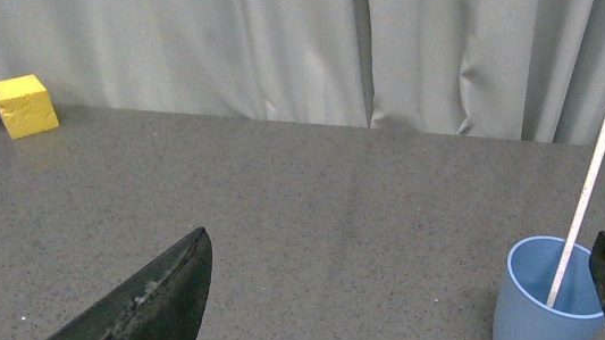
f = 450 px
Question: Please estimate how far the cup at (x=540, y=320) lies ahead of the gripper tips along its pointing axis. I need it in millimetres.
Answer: 137

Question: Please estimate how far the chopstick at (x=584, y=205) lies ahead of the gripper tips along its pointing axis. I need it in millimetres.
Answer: 177

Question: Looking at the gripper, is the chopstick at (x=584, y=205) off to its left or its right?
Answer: right

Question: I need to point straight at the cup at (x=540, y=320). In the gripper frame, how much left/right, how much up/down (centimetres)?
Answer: right by 11.9 and down by 18.0

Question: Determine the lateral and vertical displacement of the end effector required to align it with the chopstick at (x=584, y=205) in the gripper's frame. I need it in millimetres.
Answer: right by 149 and down by 112

